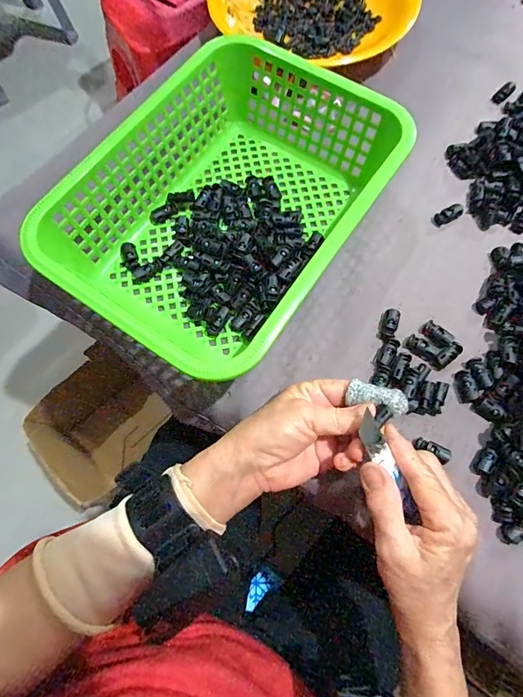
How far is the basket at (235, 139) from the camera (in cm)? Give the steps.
Endpoints: (307, 61), (116, 327)
True size ≈ 30.0 cm
Size in the image = √((307 - 116)² + (327 - 61)²) = 327 px
Focal length ≈ 390 px
Distance from the camera = focal length · true size / size in the image = 390 · 30.0 / 327 = 35.8 cm
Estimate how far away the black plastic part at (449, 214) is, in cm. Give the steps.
Endpoints: (432, 223), (463, 207)
True size ≈ 3.5 cm
Size in the image = √((463 - 432)² + (223 - 207)²) = 35 px
Distance from the camera = focal length · true size / size in the image = 390 · 3.5 / 35 = 39.0 cm
